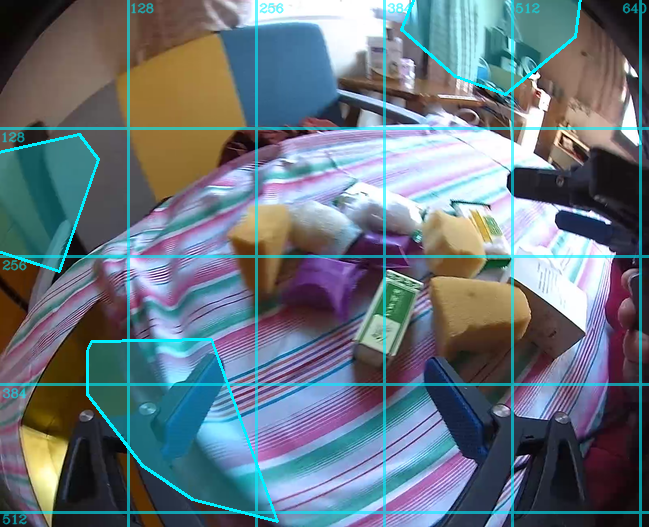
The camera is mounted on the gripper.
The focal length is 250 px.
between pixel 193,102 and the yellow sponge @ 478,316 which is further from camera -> pixel 193,102
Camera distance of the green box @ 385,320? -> 7 inches
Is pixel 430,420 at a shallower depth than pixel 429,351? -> yes
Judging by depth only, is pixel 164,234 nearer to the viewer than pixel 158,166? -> yes
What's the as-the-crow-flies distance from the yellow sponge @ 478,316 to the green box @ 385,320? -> 3 inches
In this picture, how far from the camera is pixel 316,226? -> 9 inches
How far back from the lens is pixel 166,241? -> 11 inches
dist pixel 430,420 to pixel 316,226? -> 8 inches
